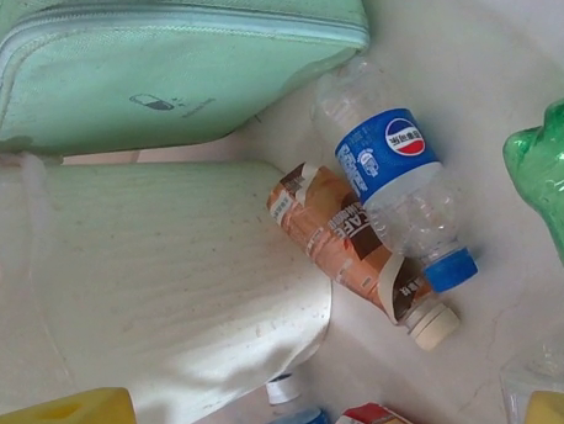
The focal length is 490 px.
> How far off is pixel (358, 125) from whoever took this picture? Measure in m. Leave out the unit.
0.300
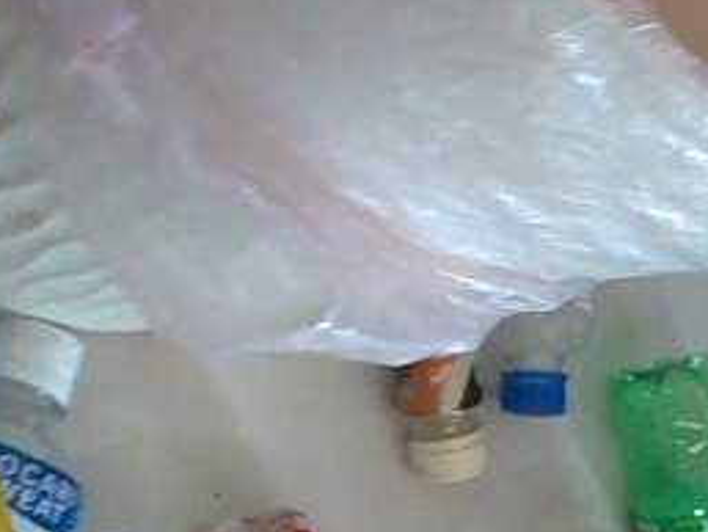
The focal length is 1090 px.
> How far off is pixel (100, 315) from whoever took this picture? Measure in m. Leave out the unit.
0.331
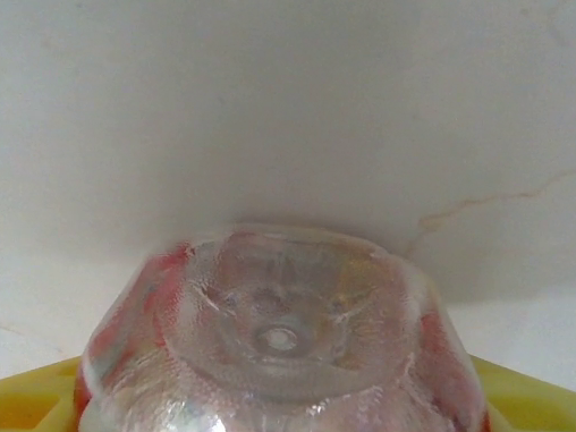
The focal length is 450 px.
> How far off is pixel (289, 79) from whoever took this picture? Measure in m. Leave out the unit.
0.088
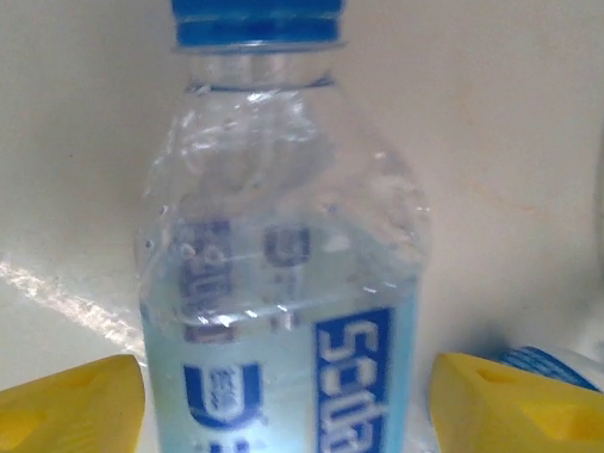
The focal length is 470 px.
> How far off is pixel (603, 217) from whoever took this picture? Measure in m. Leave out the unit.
0.175
